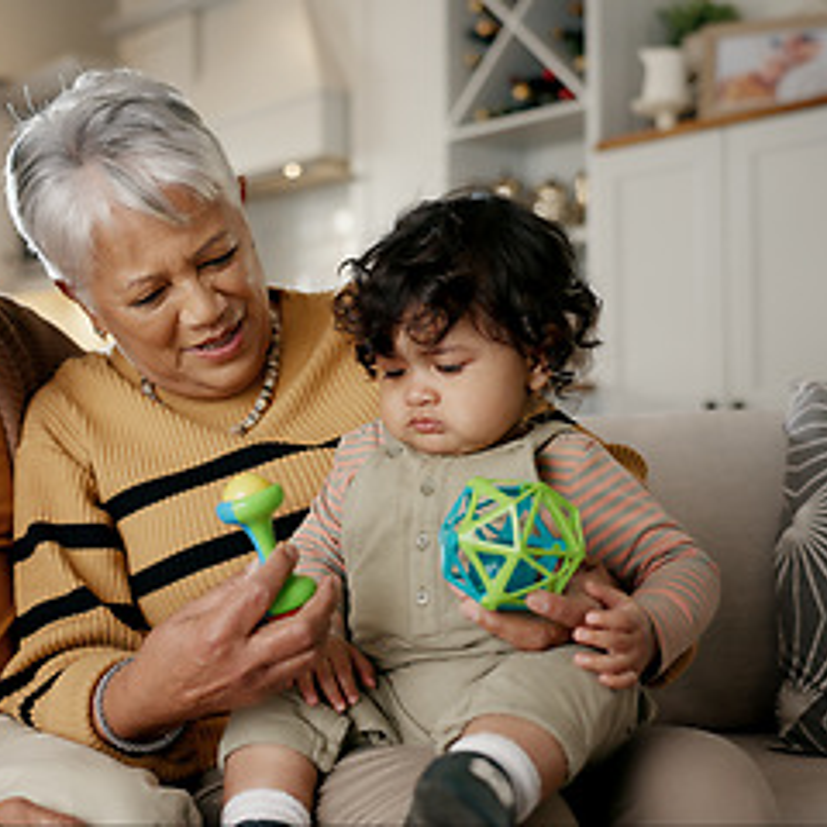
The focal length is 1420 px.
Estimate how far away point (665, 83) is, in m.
5.07
